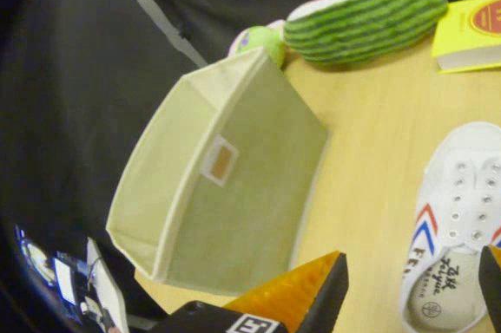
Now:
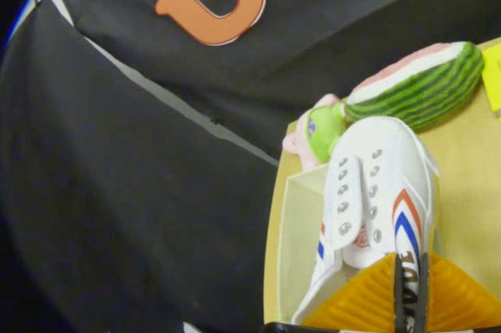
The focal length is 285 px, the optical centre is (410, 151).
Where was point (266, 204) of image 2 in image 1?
hidden
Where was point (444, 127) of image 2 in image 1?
[379, 69]
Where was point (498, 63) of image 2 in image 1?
[462, 14]
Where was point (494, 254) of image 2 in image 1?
[357, 227]
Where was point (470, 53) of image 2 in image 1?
out of view
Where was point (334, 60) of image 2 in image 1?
out of view
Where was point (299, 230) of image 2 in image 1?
[168, 137]
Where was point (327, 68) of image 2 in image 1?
out of view
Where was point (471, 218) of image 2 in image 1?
[350, 175]
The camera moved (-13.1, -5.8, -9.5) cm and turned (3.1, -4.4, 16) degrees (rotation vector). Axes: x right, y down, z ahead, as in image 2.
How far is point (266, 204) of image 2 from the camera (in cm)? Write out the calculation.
Same point in image 1: hidden, so can't triangulate
Depth ~ 96.1 cm
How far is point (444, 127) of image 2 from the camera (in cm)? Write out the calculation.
Same point in image 1: (379, 69)
Lens distortion: too large to triangulate
Depth ~ 58.0 cm
